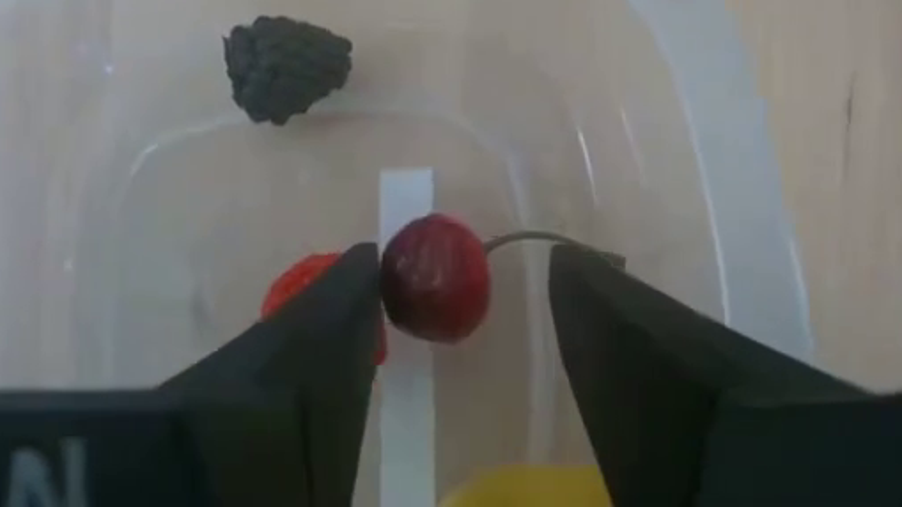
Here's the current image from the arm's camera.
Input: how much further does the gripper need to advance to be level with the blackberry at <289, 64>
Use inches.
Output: About 1.1 in along the axis.
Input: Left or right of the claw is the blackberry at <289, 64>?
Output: Left, judging by the image.
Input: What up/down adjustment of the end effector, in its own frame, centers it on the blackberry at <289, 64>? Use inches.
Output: Shift 1.5 in up.
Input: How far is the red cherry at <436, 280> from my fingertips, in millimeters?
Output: Something like 9 mm.
